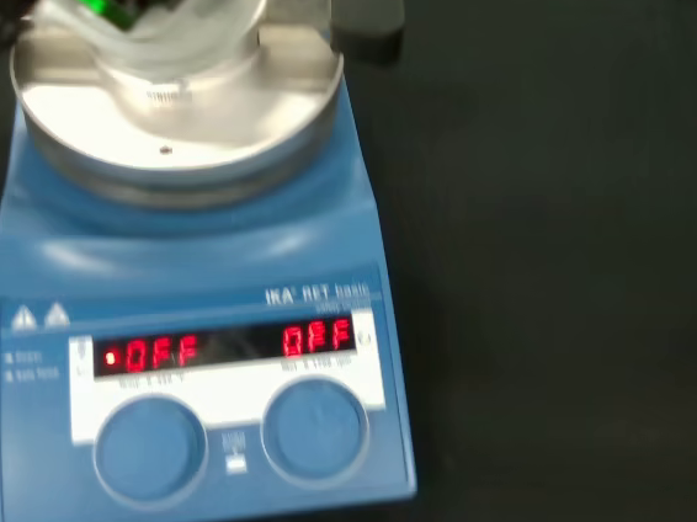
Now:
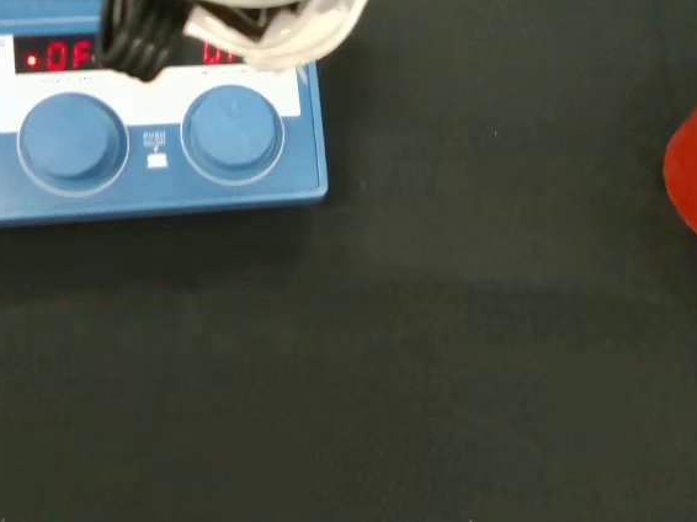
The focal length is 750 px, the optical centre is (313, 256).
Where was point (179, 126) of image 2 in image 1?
[259, 424]
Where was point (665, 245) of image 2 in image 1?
out of view
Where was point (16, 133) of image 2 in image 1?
[93, 443]
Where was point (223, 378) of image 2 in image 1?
out of view
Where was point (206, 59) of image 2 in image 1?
[286, 350]
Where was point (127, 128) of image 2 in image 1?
[206, 430]
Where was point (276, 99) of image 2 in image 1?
[359, 388]
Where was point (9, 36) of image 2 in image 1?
[88, 338]
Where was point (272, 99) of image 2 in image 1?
[355, 389]
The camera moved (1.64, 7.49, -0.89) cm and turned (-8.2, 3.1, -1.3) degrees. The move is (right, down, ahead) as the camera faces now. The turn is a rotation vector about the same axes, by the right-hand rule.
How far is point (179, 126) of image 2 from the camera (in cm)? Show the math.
Match in image 1: (259, 424)
Lens distortion: small
With the camera's turn undone = (259, 424) rotated by (8.2, -3.1, 1.3) degrees = (217, 313)
Disparity in y = 313 − 126 = 187 px
Pixels from centre = 313 − 256 = 57 px
Depth = (focal length × move down − pixels from centre × move ahead) ÷ disparity = (750 × 7.49 − 57 × (-0.89)) ÷ 187 = (5617.5 − (-50.73)) ÷ 187 = 5668.23 ÷ 187 = 30.3 cm
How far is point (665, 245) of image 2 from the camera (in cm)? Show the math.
Match in image 1: out of view, so can't triangulate
Depth ≈ 35.0 cm
